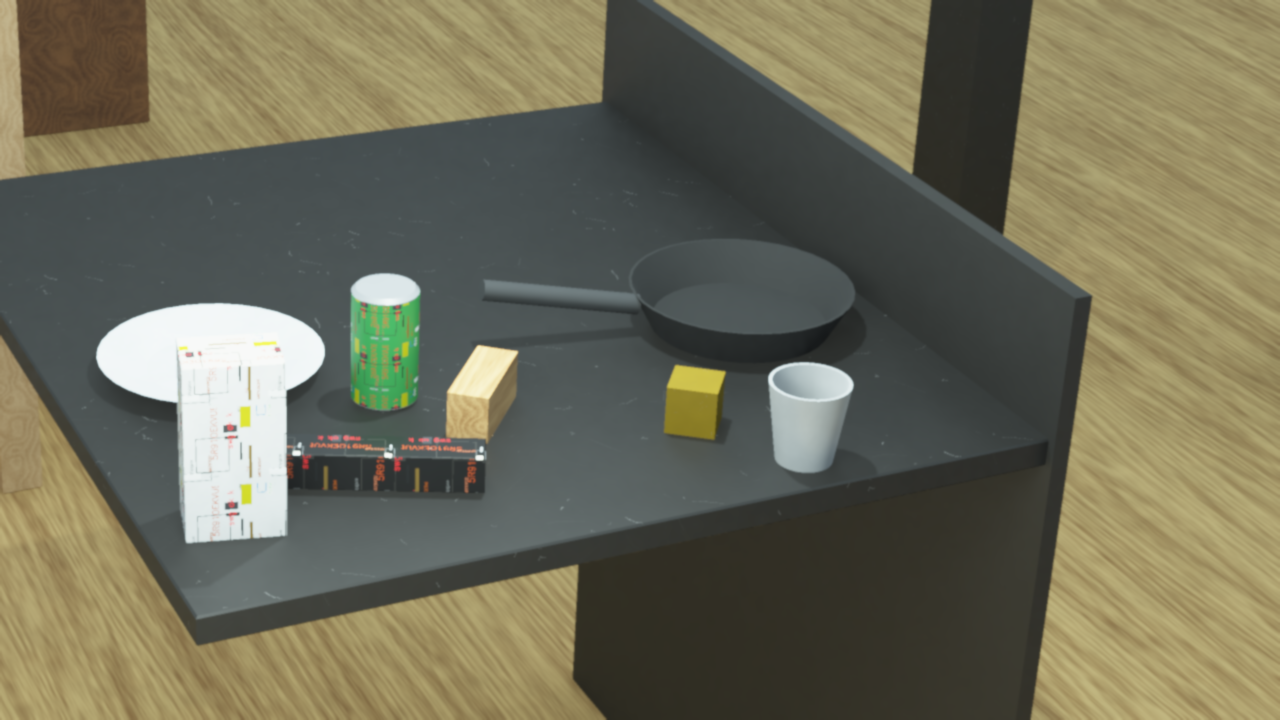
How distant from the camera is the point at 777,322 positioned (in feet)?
9.025

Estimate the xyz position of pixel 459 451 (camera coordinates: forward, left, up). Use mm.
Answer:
(2387, 167, -84)

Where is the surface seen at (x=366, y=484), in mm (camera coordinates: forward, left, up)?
(2383, 252, -115)

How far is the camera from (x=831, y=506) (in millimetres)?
2457

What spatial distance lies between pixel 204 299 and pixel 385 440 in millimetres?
427

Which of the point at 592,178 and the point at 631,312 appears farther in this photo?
the point at 592,178

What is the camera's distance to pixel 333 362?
261.8 centimetres

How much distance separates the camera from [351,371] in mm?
2530

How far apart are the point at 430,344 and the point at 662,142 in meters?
0.642

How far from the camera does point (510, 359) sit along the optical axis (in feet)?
8.319

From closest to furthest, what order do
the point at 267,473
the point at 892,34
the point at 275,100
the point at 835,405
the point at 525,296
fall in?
the point at 267,473 → the point at 835,405 → the point at 525,296 → the point at 275,100 → the point at 892,34

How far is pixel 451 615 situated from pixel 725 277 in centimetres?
119.8

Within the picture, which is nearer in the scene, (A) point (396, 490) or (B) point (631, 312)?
(A) point (396, 490)

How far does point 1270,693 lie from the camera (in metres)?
3.800

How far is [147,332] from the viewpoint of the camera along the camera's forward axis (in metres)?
2.628

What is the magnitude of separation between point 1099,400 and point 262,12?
2.557m

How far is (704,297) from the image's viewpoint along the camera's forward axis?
2.798 m
